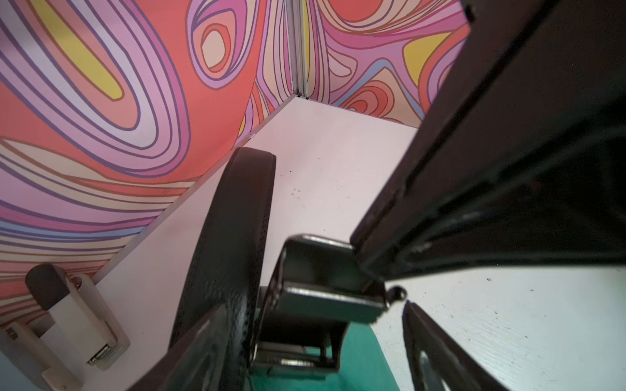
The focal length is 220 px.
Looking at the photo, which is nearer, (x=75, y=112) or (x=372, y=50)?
(x=75, y=112)

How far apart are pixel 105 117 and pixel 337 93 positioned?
0.548 m

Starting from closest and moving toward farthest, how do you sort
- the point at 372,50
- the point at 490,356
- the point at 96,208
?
the point at 490,356, the point at 96,208, the point at 372,50

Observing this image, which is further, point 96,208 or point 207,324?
point 96,208

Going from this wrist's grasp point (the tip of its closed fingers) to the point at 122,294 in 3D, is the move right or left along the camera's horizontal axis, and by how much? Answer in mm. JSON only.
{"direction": "left", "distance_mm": 279}

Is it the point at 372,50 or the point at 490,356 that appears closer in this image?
the point at 490,356

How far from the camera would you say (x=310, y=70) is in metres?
0.666

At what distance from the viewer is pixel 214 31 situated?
0.416 m

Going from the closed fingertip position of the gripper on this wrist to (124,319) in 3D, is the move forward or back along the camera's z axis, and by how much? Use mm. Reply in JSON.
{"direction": "forward", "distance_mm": 202}

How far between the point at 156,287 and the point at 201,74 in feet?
1.173

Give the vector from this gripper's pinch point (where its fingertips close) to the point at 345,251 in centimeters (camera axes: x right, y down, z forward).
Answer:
(1.1, -3.1, -2.0)

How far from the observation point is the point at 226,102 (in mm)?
488

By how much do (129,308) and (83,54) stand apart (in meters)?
0.319

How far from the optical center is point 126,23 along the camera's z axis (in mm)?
303

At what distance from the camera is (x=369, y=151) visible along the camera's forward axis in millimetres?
498

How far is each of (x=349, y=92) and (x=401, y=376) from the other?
62.1cm

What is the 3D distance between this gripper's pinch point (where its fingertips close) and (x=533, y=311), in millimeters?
363

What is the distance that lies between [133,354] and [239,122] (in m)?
0.443

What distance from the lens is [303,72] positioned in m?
0.675

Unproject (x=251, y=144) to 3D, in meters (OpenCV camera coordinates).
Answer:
(-0.150, -0.108, 0.522)

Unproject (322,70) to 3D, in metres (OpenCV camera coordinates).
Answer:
(0.024, -0.337, 0.647)

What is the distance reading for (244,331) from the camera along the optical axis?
0.095m

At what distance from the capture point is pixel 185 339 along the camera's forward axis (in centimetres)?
7.4

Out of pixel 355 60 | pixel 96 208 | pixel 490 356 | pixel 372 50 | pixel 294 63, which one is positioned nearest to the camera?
pixel 490 356

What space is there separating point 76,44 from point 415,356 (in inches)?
17.51

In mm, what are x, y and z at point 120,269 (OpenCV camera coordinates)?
(-302, 112, 340)

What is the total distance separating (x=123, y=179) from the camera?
1.168 ft
